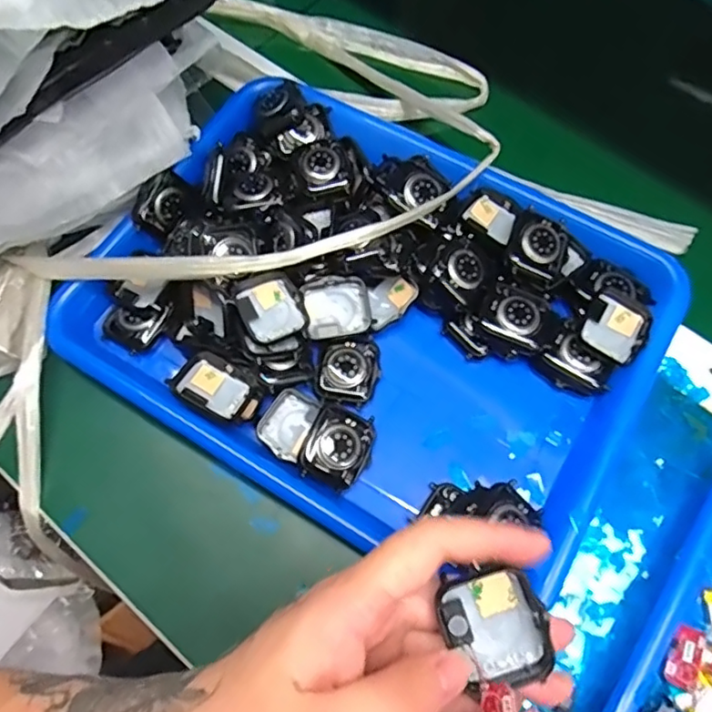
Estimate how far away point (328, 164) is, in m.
0.38
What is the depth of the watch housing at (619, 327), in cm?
34.5
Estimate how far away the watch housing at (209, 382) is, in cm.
34.1
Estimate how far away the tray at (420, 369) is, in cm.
35.4
